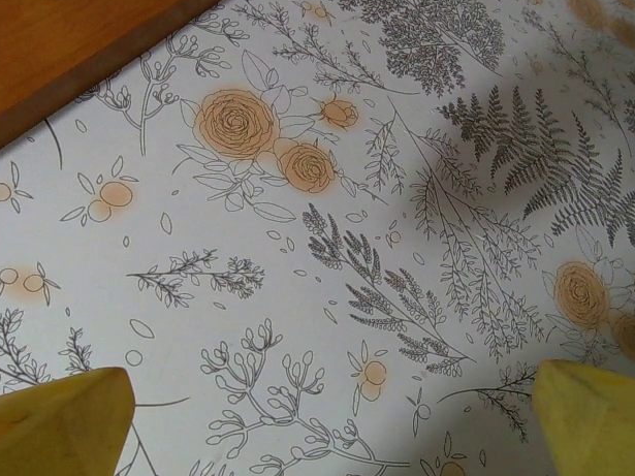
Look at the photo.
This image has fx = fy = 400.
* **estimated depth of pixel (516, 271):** 22.3 cm
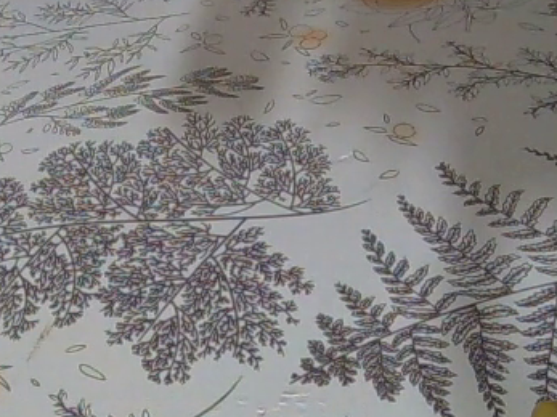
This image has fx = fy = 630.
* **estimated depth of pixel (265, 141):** 22.6 cm
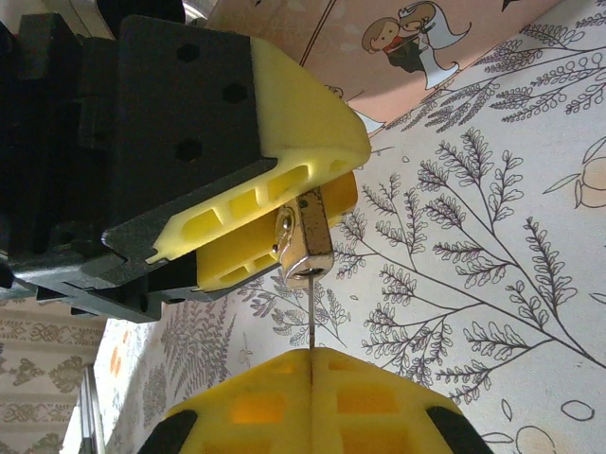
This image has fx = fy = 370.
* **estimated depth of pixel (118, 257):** 8.1 cm
